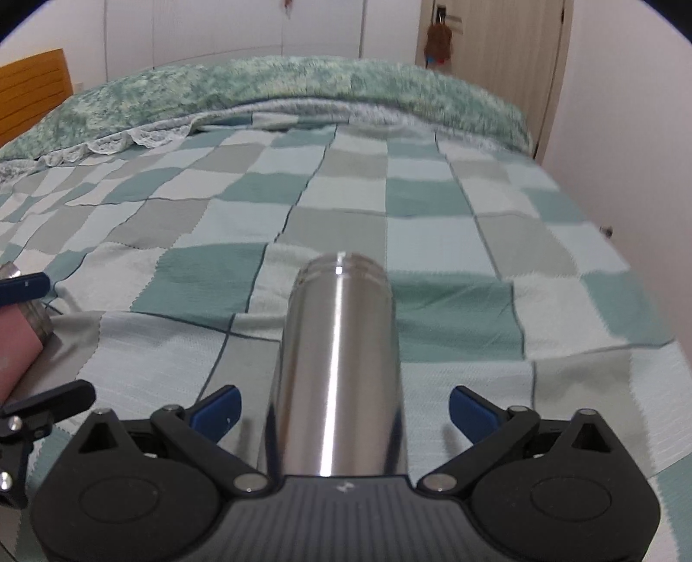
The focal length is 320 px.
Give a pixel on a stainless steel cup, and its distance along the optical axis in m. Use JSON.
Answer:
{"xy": [342, 363], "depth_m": 0.107}

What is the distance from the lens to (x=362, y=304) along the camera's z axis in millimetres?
137

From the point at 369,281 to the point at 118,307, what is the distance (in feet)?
0.64

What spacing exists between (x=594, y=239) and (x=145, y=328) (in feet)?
1.52

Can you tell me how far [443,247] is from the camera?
0.28m

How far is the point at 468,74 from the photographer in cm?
135.9

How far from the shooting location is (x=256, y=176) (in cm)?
39.0

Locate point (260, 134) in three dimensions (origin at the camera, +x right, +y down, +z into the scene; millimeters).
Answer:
(-166, -330, 520)

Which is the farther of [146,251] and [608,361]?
[146,251]

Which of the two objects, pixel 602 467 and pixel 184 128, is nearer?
pixel 602 467

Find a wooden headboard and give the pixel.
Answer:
(30, 91)

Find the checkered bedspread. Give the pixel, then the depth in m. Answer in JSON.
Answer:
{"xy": [433, 242], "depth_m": 0.284}

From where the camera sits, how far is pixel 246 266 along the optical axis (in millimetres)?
241

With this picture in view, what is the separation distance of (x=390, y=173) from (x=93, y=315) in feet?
1.29

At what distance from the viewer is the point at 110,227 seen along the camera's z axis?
0.29 metres

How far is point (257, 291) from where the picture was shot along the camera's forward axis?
0.731 feet

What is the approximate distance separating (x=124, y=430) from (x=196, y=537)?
0.137 ft

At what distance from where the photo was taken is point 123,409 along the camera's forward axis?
0.493 feet

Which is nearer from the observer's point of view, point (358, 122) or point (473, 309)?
point (473, 309)

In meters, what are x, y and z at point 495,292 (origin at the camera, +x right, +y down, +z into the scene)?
(0.112, -0.014, 0.229)
